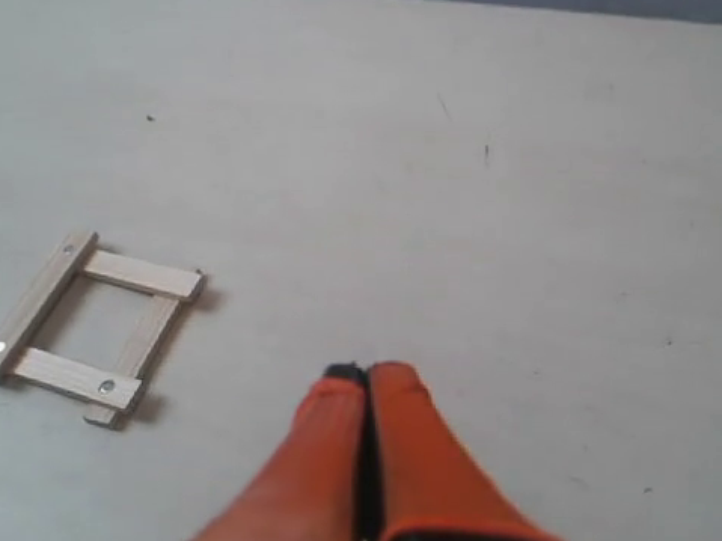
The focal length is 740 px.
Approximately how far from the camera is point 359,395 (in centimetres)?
10.4

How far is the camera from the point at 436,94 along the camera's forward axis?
1.872 ft

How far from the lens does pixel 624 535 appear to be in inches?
14.59

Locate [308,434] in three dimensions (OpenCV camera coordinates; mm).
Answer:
(-6, 20, 94)

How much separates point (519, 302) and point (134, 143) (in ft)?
1.01

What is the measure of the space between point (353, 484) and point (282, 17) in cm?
61.3

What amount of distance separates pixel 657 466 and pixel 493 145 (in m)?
0.25

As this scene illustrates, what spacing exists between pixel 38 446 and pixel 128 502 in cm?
6.5

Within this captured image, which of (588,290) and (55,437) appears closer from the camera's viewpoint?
(55,437)

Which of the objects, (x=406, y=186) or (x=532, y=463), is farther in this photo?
(x=406, y=186)

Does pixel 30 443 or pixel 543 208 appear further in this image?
pixel 543 208

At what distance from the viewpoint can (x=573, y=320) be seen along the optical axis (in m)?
0.44

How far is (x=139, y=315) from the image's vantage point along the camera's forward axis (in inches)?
18.28

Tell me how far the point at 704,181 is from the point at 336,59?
29.6 cm

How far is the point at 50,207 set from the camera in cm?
52.4

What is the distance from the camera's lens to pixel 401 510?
3.09 inches

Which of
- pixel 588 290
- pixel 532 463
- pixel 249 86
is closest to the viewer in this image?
pixel 532 463

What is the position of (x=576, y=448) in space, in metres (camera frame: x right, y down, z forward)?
(0.113, 0.093, 0.397)

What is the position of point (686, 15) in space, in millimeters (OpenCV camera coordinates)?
(315, -246, 705)

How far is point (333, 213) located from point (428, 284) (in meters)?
0.09

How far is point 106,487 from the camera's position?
0.40 m

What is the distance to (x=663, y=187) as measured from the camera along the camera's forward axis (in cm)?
49.9

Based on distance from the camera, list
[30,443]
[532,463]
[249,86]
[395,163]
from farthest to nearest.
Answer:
[249,86]
[395,163]
[30,443]
[532,463]
